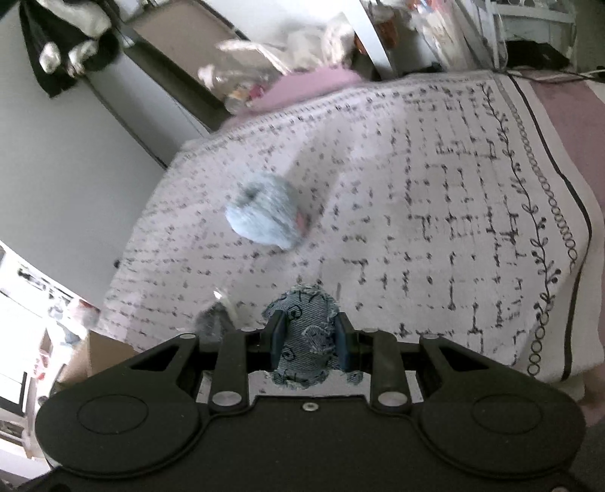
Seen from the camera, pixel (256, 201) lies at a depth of 11 in.
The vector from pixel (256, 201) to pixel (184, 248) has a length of 8 in.
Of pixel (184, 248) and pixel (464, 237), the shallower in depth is pixel (464, 237).
